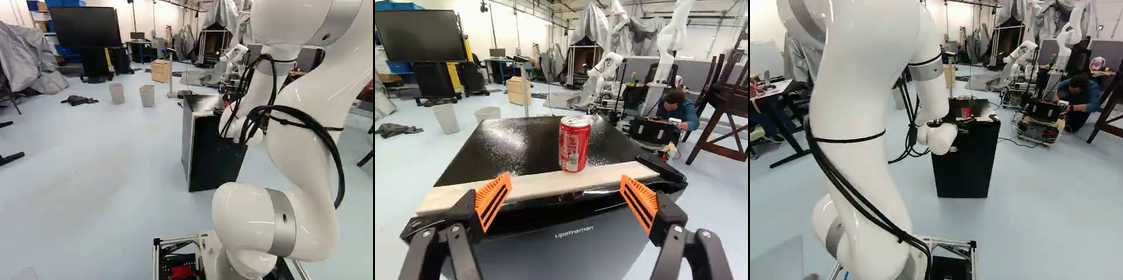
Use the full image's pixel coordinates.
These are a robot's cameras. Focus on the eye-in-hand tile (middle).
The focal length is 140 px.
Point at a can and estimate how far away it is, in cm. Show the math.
Location: (574, 153)
Opposite edges: (559, 142), (588, 145)
Size in the image = sqrt((588 - 559)**2 + (145 - 142)**2) = 29 px
True size ~ 5.5 cm
Distance from the camera = focal length * true size / size in the image = 140 * 5.5 / 29 = 26.6 cm
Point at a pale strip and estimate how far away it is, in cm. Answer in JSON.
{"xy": [523, 187], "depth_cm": 25.0}
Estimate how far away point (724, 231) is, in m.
0.982
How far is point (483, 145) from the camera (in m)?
0.370
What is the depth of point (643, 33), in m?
3.071
